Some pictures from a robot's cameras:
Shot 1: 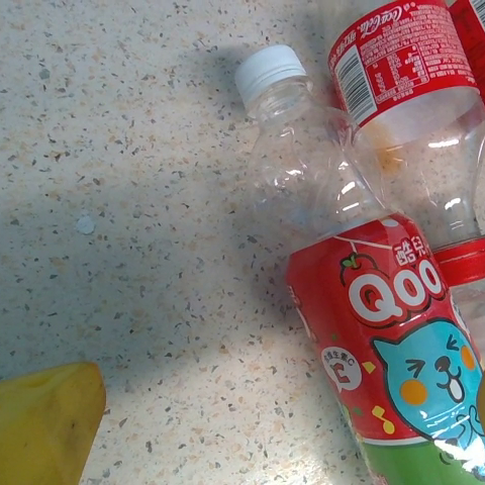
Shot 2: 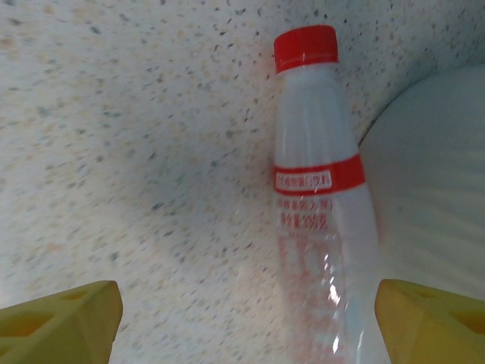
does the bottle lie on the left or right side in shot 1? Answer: right
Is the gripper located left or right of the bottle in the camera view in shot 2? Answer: left
